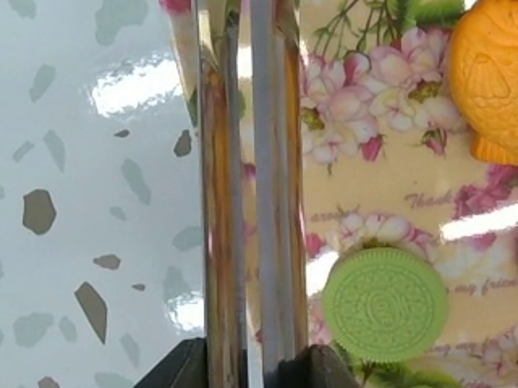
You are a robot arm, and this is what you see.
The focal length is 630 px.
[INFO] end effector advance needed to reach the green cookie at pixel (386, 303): 5.4 cm.
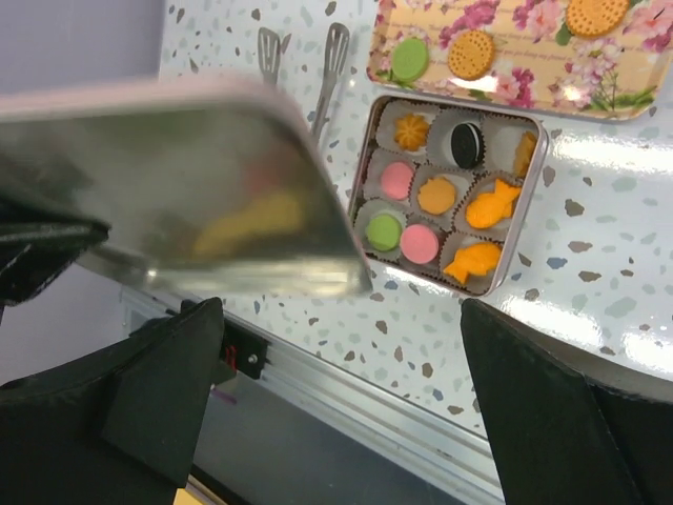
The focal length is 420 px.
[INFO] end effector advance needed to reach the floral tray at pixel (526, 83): 31.9 cm.
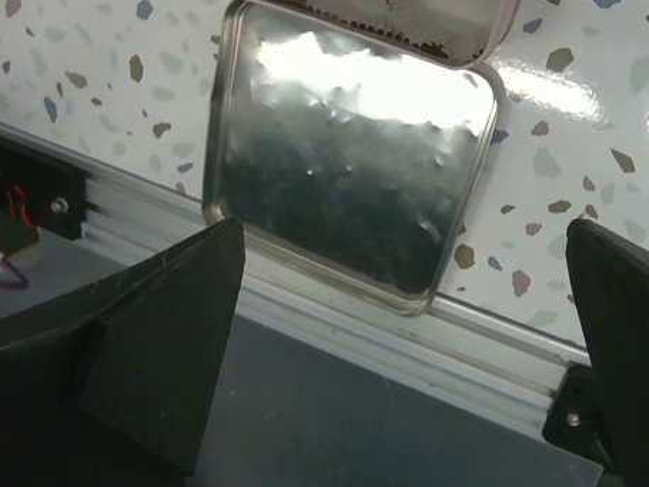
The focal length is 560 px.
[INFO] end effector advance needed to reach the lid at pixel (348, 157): 16.4 cm.
